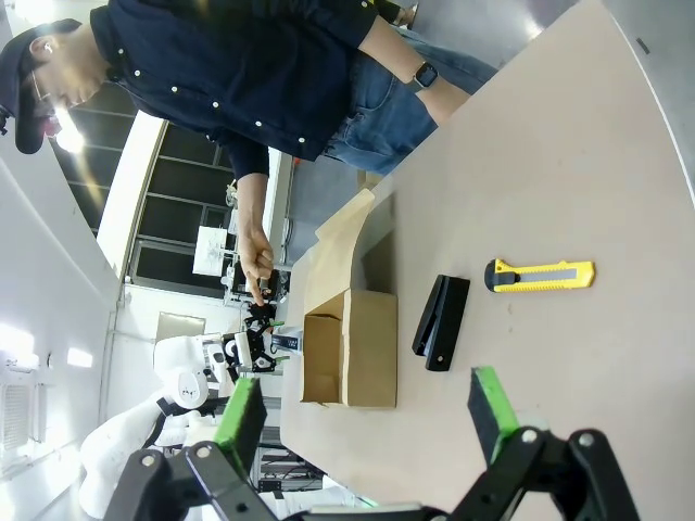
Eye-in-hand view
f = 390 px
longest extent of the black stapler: 4.6 inches
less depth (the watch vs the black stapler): the black stapler
